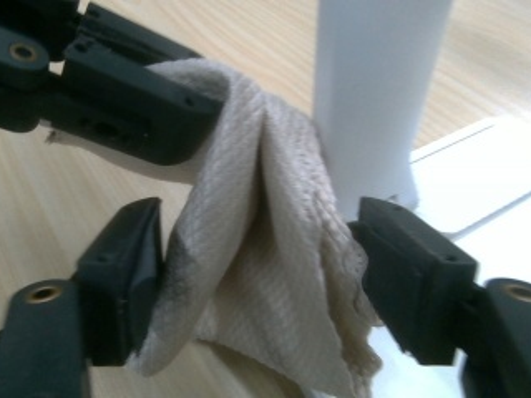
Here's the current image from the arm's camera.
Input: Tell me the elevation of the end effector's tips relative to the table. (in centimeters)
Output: Approx. 5.2cm
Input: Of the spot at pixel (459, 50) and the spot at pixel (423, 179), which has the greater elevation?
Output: The spot at pixel (423, 179)
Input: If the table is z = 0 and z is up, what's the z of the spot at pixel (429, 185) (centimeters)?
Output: Approx. 2.1cm
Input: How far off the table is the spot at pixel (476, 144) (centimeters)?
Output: Approx. 2.2cm
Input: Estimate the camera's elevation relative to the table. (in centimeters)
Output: Approx. 14.7cm
